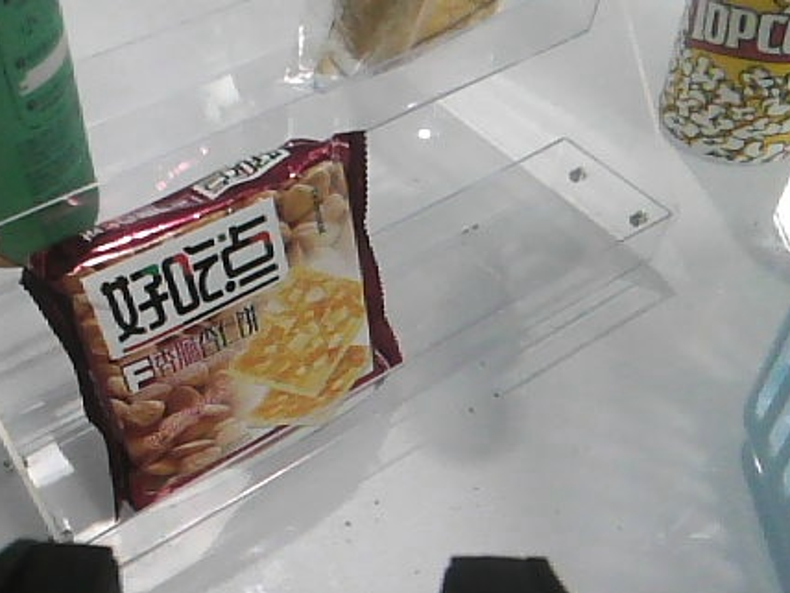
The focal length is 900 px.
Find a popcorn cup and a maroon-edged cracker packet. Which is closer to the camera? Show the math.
Popcorn cup: at (754, 60), depth ≈ 48.7 cm
Maroon-edged cracker packet: at (216, 314), depth ≈ 34.9 cm
Comparison: 34.9 < 48.7
Closer to the camera: maroon-edged cracker packet
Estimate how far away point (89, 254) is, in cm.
32.0
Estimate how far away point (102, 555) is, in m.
0.113
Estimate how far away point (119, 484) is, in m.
0.370
